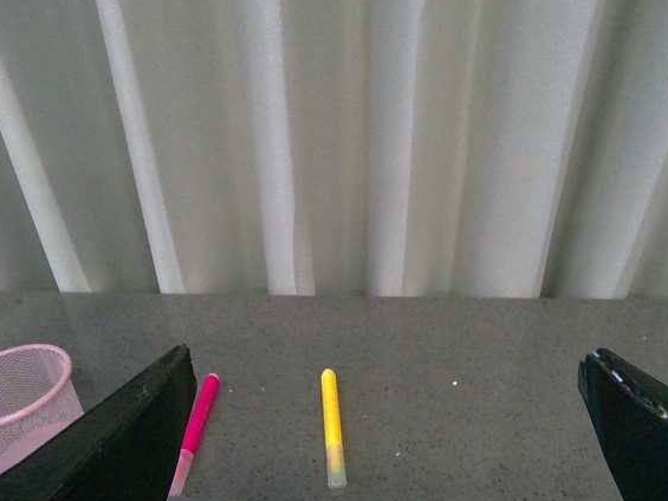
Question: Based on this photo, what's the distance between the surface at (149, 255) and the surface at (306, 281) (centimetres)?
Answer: 23.2 cm

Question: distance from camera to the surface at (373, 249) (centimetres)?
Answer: 63.4 cm

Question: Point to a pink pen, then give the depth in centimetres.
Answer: (196, 429), 43.8 cm

